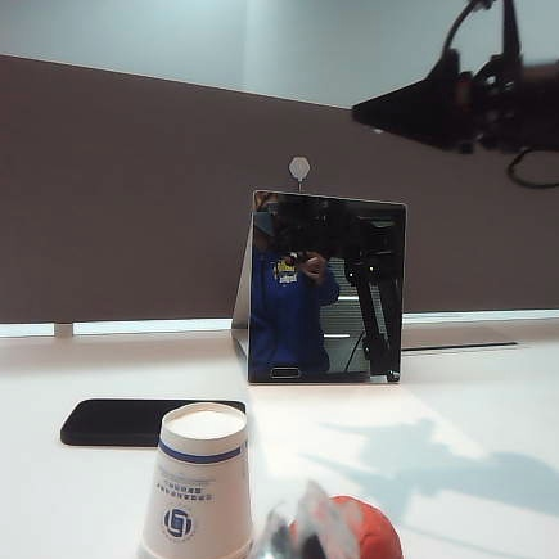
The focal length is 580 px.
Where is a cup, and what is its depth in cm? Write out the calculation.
Position in the image: (198, 530)
Edges: (152, 486), (248, 503)
Span in pixels = √((248 - 152)² + (503 - 486)²) = 97 px
Real span ≈ 6.3 cm
Depth = focal length × real span / span in pixels = 580 × 6.3 / 97 = 37.7 cm
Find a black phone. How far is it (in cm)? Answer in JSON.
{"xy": [124, 423], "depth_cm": 54.9}
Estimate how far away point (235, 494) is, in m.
0.38
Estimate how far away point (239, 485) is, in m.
0.38
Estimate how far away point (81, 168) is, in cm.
72.7
